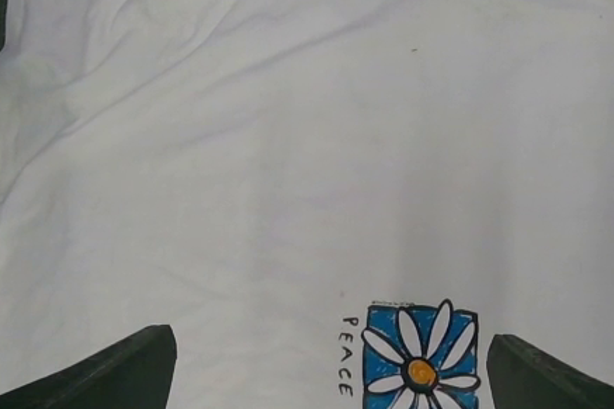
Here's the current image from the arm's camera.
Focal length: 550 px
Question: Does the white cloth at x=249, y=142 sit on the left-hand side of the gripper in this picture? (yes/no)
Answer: yes

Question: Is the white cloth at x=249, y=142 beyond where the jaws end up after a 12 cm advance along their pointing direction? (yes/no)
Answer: yes

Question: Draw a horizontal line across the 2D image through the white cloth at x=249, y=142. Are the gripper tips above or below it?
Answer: below

